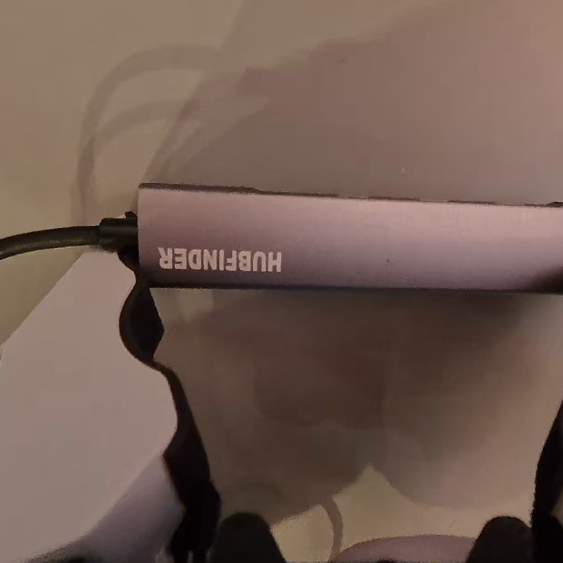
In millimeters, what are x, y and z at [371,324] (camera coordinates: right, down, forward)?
(28, 12, 147)

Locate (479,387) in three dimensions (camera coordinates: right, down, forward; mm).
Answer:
(61, 32, 145)

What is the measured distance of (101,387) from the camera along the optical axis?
8.5 centimetres

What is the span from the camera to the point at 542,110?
12.6 centimetres

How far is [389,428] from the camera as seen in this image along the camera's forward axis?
15.3cm

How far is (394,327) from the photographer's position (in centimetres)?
14.6

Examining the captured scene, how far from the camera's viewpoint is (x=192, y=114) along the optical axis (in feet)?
0.475

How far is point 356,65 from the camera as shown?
0.133 m

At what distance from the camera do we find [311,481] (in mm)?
161

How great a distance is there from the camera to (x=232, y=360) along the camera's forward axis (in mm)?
158

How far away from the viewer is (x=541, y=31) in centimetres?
12.2
